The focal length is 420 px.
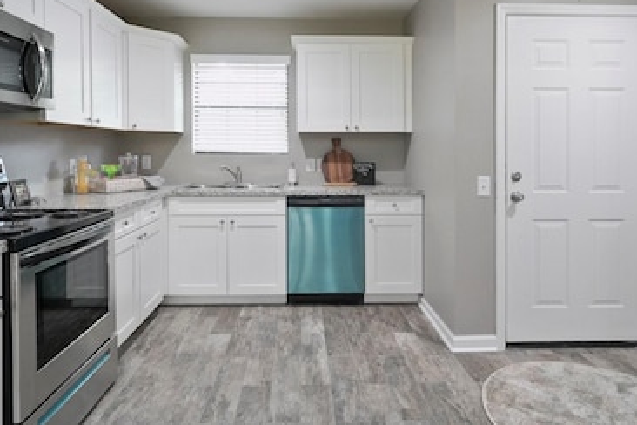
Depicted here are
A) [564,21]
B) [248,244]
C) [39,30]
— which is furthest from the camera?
[248,244]

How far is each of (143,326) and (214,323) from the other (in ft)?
1.67

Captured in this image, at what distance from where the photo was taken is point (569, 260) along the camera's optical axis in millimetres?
2840

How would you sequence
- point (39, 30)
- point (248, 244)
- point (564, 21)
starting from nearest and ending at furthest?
point (39, 30) < point (564, 21) < point (248, 244)

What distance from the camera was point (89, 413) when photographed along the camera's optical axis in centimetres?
220

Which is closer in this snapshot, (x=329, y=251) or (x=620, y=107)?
(x=620, y=107)

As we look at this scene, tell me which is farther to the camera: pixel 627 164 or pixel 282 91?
pixel 282 91

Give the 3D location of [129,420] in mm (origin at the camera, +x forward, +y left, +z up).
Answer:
(2166, 897, -956)

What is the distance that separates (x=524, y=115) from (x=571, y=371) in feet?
4.97

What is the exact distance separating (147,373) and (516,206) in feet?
8.02

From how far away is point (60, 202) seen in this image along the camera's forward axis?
8.67 feet

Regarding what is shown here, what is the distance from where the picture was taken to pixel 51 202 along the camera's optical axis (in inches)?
104

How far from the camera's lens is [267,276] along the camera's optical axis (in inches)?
141

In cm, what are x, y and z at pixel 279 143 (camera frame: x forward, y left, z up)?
(408, 39, 70)

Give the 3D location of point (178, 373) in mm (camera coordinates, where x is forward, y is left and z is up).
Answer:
(2582, 806, -891)

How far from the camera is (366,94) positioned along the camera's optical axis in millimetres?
3704

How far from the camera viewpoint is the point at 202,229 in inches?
138

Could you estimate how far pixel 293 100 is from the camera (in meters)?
4.00

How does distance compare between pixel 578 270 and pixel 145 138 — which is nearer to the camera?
pixel 578 270

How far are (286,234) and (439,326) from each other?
134 centimetres

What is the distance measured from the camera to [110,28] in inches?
119

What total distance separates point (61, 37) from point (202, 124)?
167cm

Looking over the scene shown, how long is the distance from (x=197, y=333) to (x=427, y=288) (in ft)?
5.78
